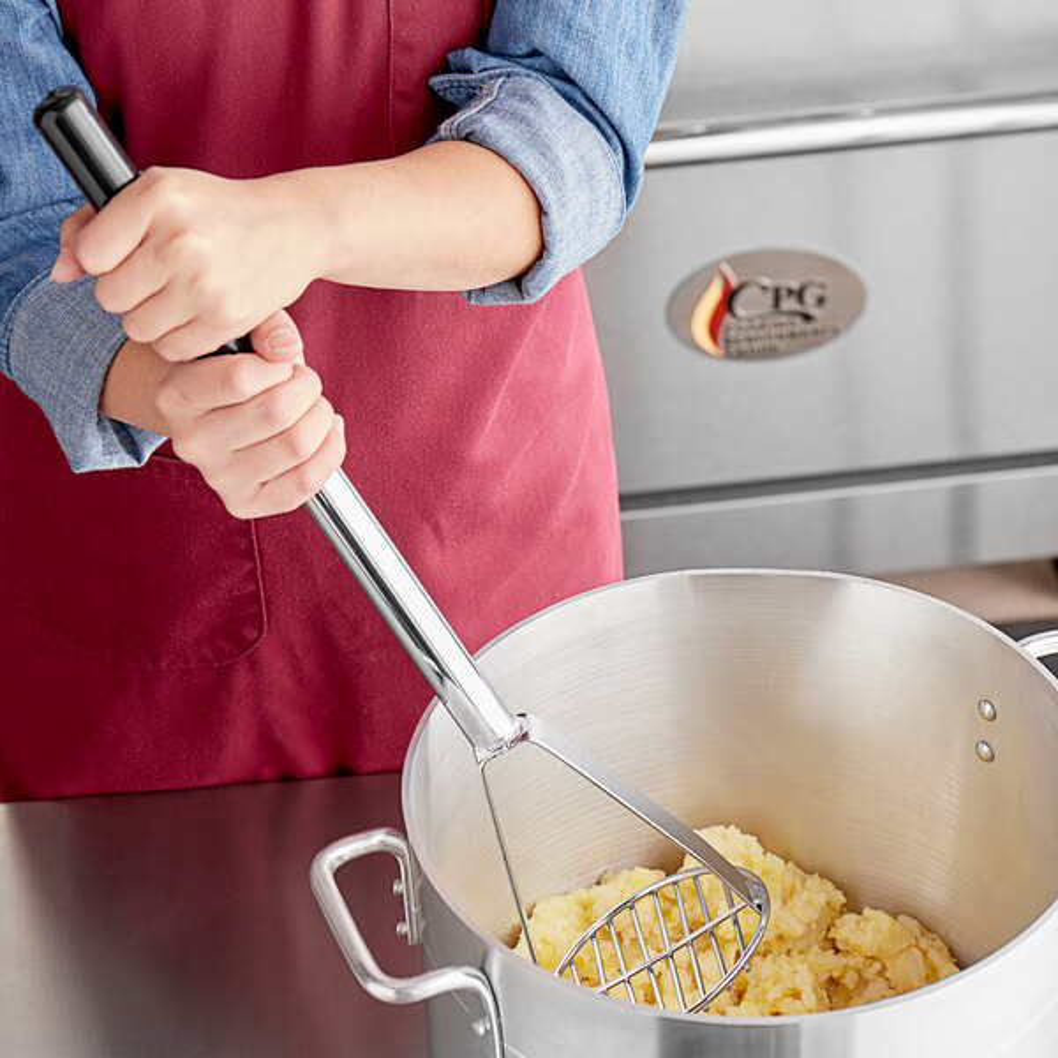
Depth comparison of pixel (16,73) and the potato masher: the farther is pixel (16,73).
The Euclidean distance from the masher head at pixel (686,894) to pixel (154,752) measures 0.5 metres.
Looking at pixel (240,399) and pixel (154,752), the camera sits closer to pixel (240,399).
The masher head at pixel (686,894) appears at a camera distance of 1.2 metres.
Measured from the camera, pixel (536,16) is 1.3 metres away.
